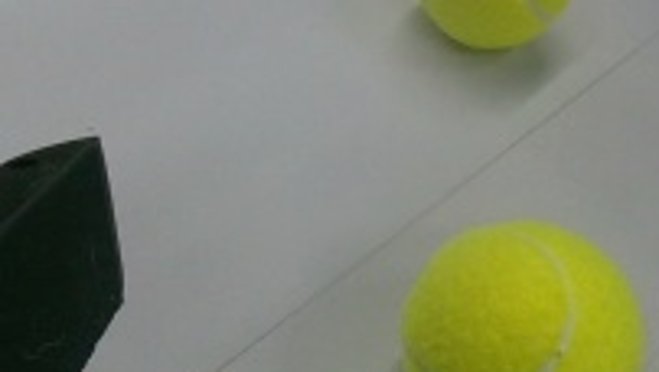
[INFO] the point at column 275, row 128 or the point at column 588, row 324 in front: point at column 588, row 324
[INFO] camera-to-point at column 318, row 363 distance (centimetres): 21
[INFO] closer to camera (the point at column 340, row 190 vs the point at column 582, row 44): point at column 340, row 190
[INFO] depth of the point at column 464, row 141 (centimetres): 27
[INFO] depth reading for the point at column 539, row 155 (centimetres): 27
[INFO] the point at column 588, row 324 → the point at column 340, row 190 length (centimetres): 11
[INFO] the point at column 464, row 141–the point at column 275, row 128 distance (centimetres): 7
